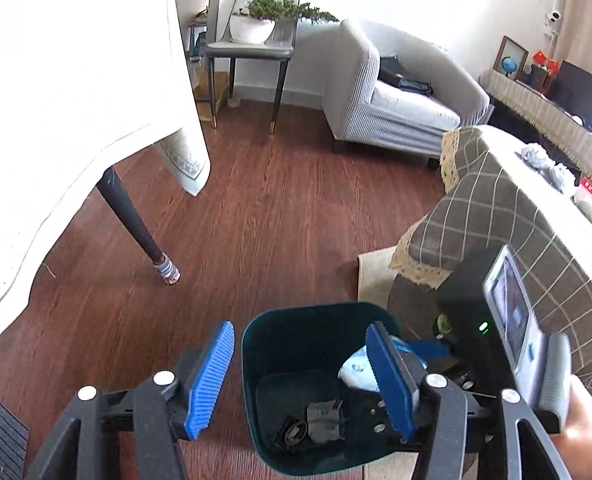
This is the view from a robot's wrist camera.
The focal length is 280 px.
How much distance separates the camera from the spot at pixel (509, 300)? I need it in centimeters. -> 11.8 centimeters.
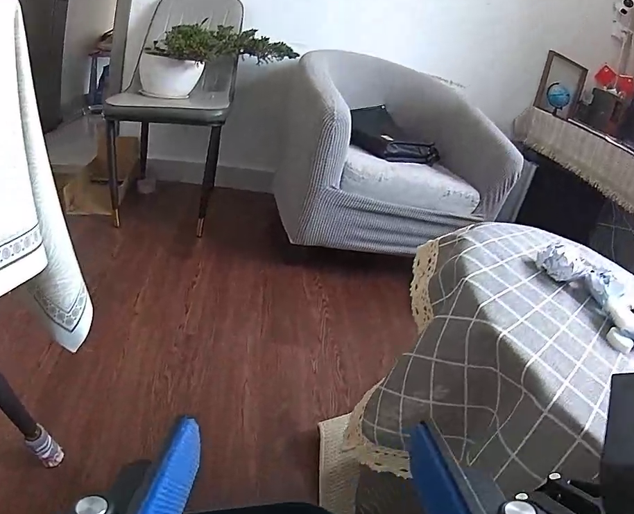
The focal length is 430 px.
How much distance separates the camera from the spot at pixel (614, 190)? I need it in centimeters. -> 120.2 centimeters.
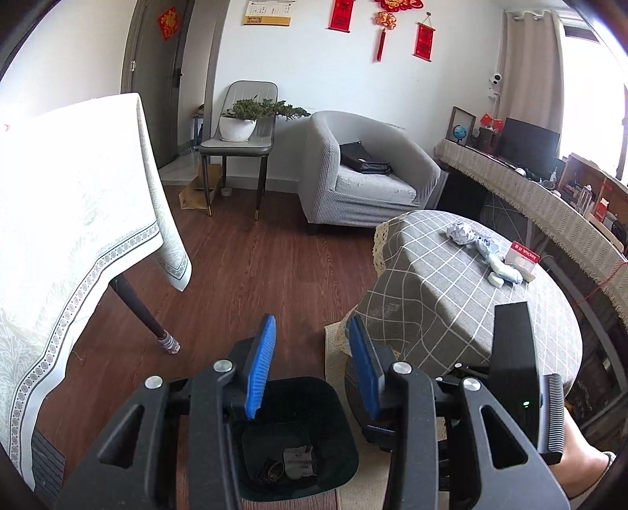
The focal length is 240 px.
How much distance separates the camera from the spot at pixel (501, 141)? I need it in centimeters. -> 132.4 centimeters.
